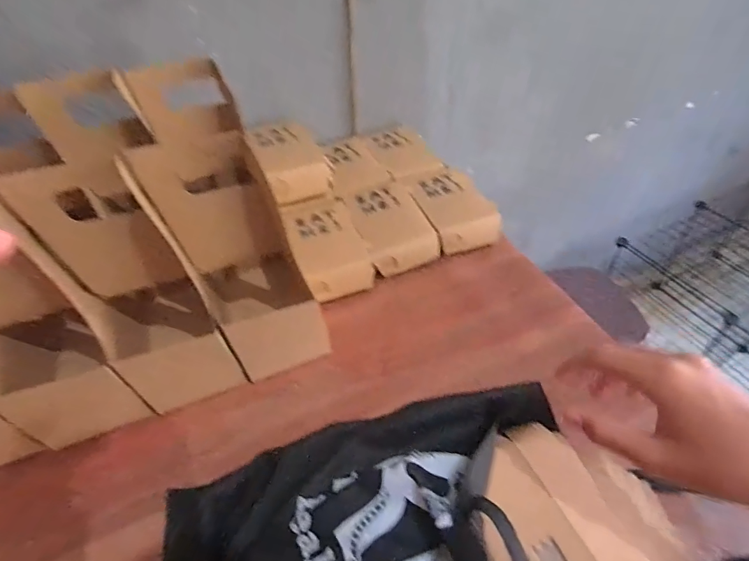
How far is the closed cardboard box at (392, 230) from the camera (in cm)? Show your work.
Edge pixels: (374, 187), (414, 268)
Real size ≈ 12.7 cm
Apparent size = √((414 − 374)² + (268 − 187)²) = 90 px
Focal length ≈ 420 px
Depth = focal length × real size ÷ apparent size = 420 × 12.7 ÷ 90 = 59.3 cm
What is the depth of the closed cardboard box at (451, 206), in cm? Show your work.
Edge pixels: (435, 171), (481, 248)
Real size ≈ 12.9 cm
Apparent size = √((481 − 435)² + (248 − 171)²) = 90 px
Depth = focal length × real size ÷ apparent size = 420 × 12.9 ÷ 90 = 60.2 cm
